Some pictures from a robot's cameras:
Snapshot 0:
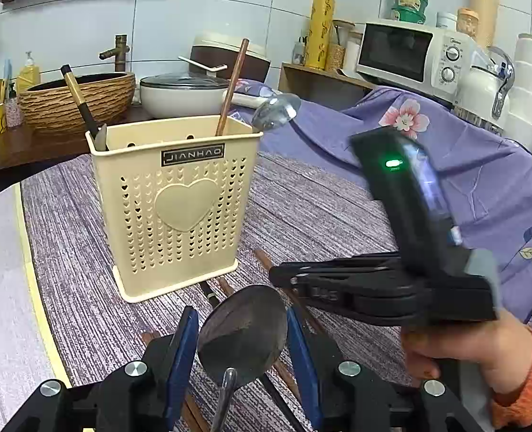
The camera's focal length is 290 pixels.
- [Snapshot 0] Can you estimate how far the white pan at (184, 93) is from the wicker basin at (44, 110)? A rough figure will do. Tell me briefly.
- Just about 0.39 m.
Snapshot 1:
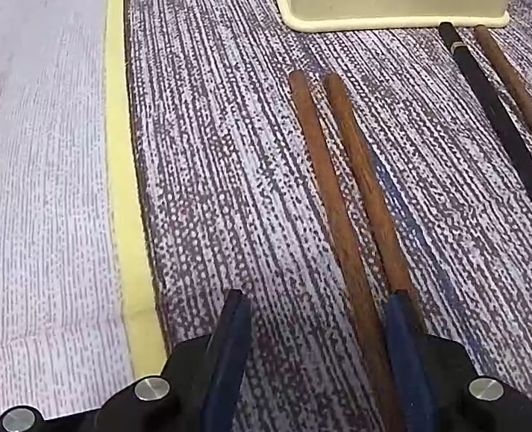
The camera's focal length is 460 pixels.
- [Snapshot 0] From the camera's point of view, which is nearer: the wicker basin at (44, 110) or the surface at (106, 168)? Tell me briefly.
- Going with the surface at (106, 168).
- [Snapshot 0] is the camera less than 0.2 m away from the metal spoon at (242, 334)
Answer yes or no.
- yes
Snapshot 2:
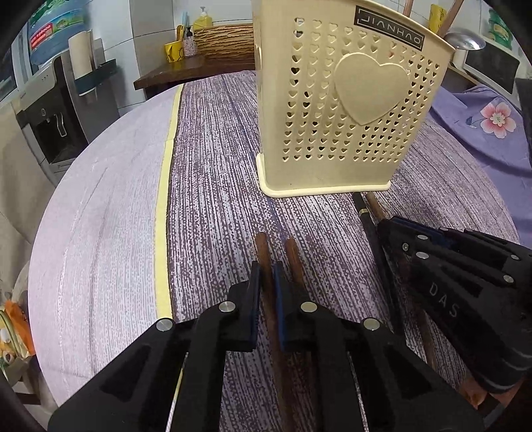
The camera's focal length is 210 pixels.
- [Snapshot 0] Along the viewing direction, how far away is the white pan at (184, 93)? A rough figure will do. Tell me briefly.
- Looks like 0.73 m.
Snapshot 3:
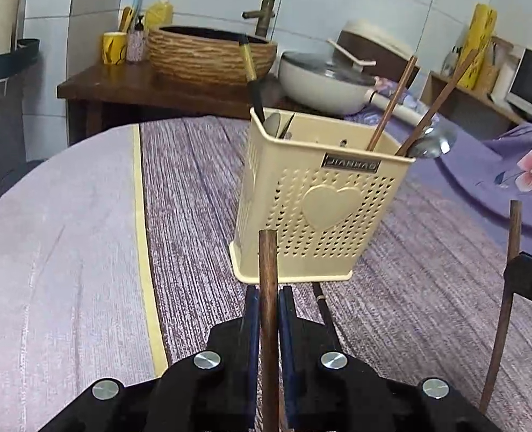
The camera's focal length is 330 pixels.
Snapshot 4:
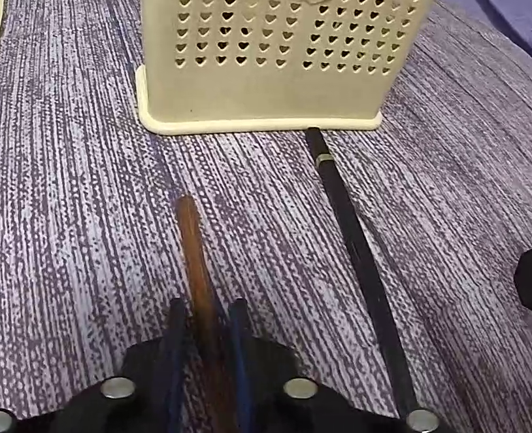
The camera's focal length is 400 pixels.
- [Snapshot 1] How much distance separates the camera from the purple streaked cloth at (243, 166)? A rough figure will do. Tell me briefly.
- Looks like 0.17 m.
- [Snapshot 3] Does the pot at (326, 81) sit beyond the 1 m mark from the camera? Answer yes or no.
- no
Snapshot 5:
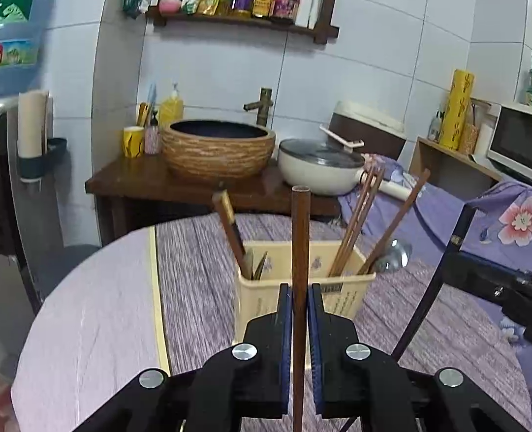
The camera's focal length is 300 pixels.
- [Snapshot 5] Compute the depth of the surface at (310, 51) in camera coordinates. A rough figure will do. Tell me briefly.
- I'd estimate 1.11 m.
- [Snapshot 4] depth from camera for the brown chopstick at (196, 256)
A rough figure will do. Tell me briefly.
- 0.14 m from the camera.
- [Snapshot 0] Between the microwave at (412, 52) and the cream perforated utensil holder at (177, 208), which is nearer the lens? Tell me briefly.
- Closer: the cream perforated utensil holder
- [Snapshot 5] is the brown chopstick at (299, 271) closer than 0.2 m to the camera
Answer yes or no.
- yes
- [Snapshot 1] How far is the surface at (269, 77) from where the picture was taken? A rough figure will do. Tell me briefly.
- The depth is 0.20 m.
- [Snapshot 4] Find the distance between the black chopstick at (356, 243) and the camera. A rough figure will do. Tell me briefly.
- Estimated at 0.16 m.
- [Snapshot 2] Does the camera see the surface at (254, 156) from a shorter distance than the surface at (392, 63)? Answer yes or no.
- no
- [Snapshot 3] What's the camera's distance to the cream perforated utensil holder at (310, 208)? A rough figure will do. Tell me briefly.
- Close to 0.28 m.
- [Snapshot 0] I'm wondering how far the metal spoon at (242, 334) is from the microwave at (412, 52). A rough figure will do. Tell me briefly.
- I get 1.05 m.
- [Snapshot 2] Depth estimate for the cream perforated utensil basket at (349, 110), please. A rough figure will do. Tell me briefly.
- Close to 0.11 m.
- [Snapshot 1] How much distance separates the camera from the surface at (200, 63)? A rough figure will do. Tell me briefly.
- Looks like 0.20 m.
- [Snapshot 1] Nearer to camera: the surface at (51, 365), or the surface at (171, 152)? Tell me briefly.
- The surface at (51, 365), I think.
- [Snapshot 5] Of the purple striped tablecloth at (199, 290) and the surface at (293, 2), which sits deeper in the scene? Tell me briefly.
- The surface at (293, 2) sits farther back.
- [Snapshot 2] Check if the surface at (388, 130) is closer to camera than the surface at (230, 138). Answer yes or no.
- yes
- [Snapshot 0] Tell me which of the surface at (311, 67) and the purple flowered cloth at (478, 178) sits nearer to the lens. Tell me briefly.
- The purple flowered cloth at (478, 178), I think.
